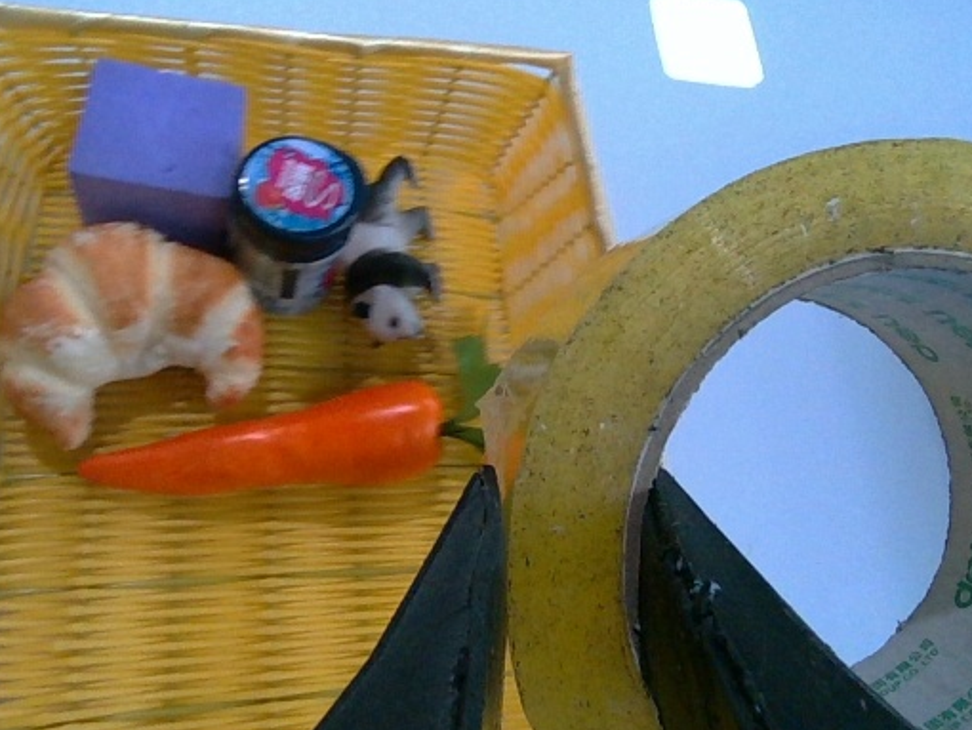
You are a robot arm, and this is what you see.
Left/right direction to push the basket at <82, 631> to the jar: right.
In this picture, the tape is positioned, with respect to the jar, to the right.
The purple block at <159, 153> sits, compared with the tape, to the left in the photo.
toward the jar, the camera-relative depth direction for the tape: farther
The basket at <82, 631> is the target; the vertical direction the purple block at <159, 153> needs to travel in the image is down.
Camera depth of the tape relative to the basket at <82, 631>: closer.
Along the image's vertical axis, the basket at <82, 631> is displaced from the tape in this direction: down.
